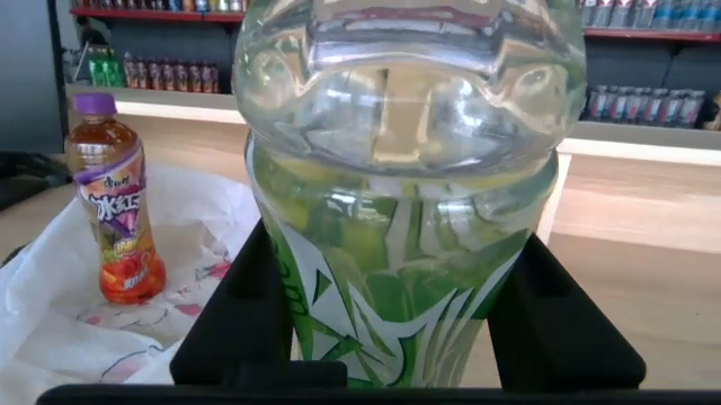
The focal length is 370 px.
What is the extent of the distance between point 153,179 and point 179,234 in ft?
0.262

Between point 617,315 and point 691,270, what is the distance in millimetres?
200

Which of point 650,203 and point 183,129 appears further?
point 183,129

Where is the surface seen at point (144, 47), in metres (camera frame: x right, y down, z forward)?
(-1.227, -0.890, 2.092)

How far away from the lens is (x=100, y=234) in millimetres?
367

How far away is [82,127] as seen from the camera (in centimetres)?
34.0

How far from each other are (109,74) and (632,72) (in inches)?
104.98

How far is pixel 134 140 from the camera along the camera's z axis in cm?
35.8

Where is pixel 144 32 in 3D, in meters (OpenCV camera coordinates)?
(-1.206, -0.964, 2.056)

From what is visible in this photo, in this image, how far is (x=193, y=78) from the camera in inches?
75.44

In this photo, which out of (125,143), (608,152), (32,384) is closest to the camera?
(32,384)

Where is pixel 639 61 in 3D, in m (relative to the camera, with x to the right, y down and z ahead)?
(1.362, -0.690, 1.773)

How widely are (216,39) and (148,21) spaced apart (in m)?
0.393

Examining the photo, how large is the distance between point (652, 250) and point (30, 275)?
802 mm

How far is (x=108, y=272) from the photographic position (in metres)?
0.385

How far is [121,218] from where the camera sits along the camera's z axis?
0.365 metres

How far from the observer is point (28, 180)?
687 millimetres

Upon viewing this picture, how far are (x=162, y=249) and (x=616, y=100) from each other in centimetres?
199.4

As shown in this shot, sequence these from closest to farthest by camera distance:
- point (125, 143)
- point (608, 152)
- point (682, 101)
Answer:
point (125, 143) < point (608, 152) < point (682, 101)

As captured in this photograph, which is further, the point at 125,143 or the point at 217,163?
the point at 217,163

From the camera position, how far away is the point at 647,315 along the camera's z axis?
434mm

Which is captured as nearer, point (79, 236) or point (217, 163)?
point (79, 236)

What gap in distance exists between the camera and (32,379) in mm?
297
